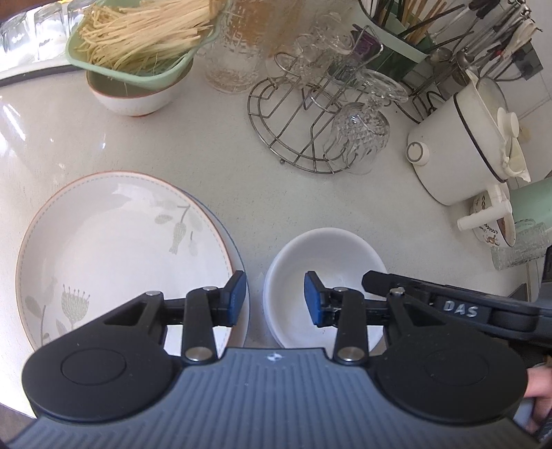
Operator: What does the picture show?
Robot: A black and blue gripper is held over a pale counter with a floral plate, a white bowl, a wire rack of glasses, a colander of noodle-like strands and some utensils.
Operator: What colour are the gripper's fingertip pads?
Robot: The fingertip pads are blue.
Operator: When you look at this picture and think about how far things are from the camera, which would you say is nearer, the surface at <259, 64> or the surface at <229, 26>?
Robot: The surface at <229, 26> is closer to the camera.
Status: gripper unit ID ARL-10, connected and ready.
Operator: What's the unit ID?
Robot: The unit ID is ARL-10.
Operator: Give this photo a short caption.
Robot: Gripper above kitchen crockery
